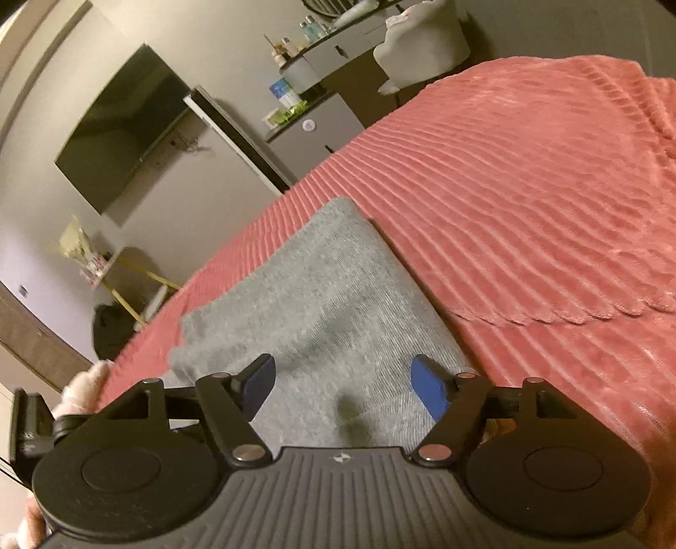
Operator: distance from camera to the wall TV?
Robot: Around 131.6 cm.
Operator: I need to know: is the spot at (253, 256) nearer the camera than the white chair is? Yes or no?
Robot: yes
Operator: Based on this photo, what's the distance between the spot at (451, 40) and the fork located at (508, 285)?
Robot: I'd need a view that shows the fork, and this one doesn't.
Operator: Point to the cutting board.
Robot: This photo doesn't show any cutting board.
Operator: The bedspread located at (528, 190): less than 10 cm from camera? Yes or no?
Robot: no
